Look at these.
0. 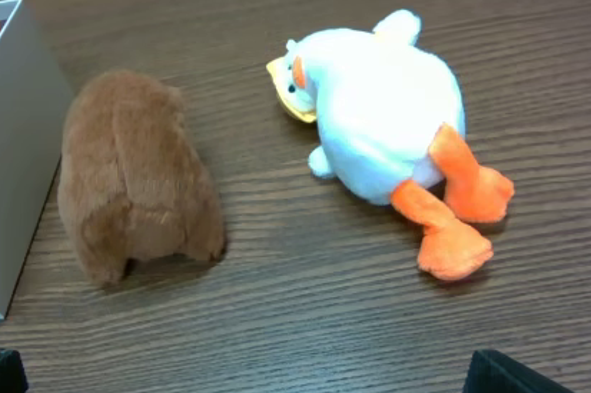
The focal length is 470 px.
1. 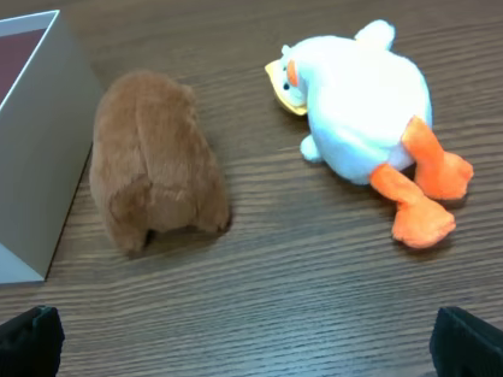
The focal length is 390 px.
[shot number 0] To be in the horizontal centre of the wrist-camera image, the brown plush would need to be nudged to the right.
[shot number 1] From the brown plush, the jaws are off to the right as seen in the photo.
